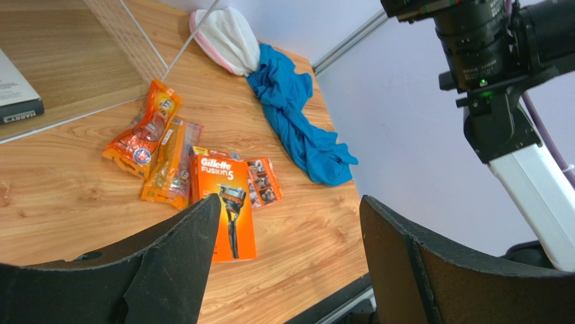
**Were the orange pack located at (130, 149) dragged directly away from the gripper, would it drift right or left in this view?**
Left.

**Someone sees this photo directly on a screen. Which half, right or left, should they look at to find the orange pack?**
Left.

